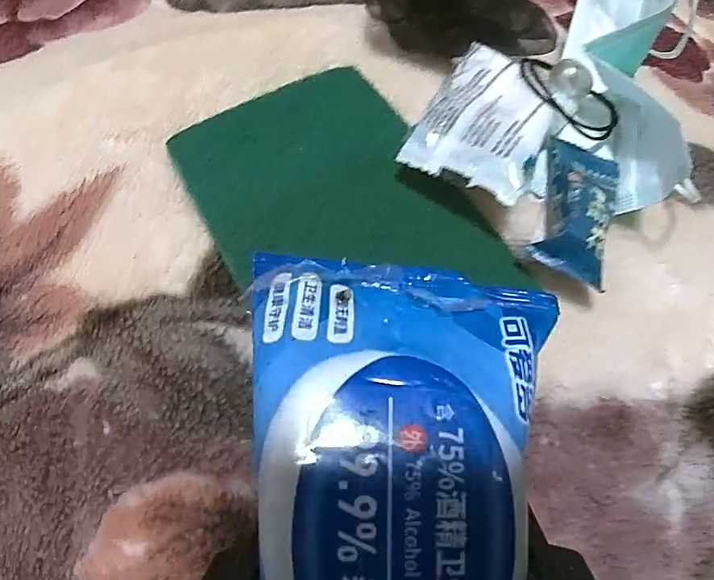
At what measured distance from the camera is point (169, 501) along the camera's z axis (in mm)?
143

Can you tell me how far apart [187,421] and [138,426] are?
0.73 inches

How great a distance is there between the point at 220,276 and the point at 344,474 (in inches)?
4.80

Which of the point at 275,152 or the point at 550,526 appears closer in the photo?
the point at 550,526

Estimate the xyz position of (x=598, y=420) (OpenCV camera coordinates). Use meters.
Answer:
(0.087, 0.045, 0.160)

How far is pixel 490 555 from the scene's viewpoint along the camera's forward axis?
78 mm

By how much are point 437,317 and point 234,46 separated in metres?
0.218

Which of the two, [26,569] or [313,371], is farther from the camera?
[26,569]

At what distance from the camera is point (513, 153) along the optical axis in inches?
7.15

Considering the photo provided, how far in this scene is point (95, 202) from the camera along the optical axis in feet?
0.684

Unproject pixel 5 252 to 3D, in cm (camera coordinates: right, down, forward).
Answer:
(-16.9, -2.7, 19.6)

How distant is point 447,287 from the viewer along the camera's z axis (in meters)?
0.113

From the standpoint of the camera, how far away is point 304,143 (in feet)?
0.689

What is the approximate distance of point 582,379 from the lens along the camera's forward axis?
0.169m

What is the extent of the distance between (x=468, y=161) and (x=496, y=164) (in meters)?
0.010

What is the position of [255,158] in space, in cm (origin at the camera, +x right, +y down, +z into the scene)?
(-4.3, -5.7, 20.6)

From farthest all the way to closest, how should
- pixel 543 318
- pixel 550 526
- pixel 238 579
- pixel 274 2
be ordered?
pixel 274 2 → pixel 550 526 → pixel 543 318 → pixel 238 579

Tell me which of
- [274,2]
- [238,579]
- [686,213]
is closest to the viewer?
[238,579]

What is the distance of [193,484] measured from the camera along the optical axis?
14.7cm

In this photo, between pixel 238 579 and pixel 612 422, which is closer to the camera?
pixel 238 579

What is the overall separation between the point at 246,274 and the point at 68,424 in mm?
87

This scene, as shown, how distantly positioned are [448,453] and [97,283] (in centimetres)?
16.6

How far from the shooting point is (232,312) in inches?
7.12
